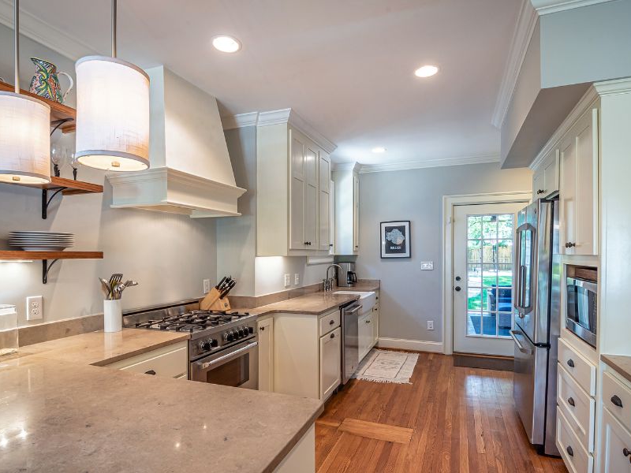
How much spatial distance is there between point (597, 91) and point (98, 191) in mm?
2550

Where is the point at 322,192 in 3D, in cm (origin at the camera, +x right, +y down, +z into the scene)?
(9, -49, 411)

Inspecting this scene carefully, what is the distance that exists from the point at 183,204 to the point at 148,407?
5.21 ft

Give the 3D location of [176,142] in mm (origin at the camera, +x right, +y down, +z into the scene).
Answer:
(-925, -627, 2468)

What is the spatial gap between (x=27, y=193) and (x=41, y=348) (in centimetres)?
80

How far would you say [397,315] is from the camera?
16.8ft

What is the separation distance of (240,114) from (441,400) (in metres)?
3.18

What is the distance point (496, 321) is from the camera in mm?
4650

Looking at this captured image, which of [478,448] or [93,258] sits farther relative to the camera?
[478,448]

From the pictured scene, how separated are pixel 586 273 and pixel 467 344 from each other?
10.3 ft

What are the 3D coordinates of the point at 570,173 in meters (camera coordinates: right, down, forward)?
(1.49, -0.37, 2.14)

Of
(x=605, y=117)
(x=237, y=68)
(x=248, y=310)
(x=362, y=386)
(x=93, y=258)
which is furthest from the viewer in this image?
(x=362, y=386)

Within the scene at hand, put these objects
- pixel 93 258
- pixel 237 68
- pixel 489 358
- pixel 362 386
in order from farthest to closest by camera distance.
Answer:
1. pixel 489 358
2. pixel 362 386
3. pixel 237 68
4. pixel 93 258

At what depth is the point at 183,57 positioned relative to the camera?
232 centimetres

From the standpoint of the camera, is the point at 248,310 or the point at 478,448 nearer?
the point at 478,448

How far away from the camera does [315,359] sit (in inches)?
121

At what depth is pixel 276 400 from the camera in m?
1.15

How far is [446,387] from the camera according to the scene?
3.71m

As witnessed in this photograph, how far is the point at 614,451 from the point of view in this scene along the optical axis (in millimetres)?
1587

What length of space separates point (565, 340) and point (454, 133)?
92.7 inches

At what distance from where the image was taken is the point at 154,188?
2359 millimetres

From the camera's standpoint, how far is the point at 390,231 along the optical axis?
517cm
